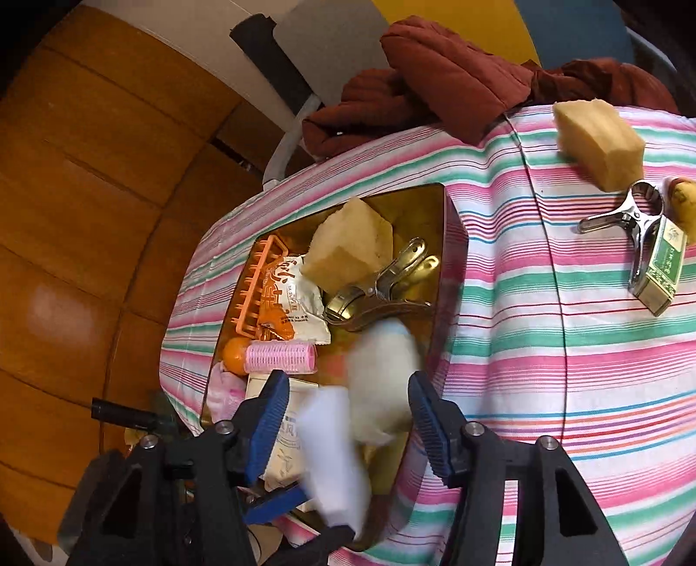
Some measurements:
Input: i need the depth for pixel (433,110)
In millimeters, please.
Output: Estimated at 258 millimetres.
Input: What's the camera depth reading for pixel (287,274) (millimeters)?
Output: Depth: 257 millimetres.
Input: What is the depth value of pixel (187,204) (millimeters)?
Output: Close to 847 millimetres.
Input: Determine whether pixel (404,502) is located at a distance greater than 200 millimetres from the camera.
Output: no
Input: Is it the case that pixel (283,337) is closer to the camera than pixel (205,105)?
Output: yes
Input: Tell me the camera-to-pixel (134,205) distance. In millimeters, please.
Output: The camera is 677 millimetres from pixel (134,205).
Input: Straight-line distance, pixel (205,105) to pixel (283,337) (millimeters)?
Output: Approximately 1249 millimetres.
